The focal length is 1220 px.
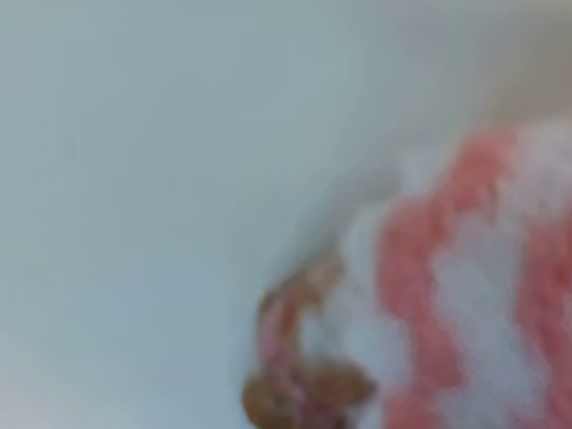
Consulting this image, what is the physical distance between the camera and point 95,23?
0.444 feet

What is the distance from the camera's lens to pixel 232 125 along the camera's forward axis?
13.5 cm

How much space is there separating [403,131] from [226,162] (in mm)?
20

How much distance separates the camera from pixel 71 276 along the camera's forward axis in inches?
5.55

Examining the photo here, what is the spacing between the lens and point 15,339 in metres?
0.143

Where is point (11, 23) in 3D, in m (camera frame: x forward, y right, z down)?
(0.136, -0.030, -0.021)

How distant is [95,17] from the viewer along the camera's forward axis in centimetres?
13.5

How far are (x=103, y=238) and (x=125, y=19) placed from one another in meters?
0.025

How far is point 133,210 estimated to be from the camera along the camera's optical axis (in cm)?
13.9

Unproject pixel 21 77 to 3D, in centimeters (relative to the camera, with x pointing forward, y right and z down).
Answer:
(13.7, -3.0, -1.5)

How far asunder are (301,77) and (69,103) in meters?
0.026

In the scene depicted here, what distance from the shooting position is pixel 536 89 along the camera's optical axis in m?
0.131

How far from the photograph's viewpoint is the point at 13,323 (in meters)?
0.143
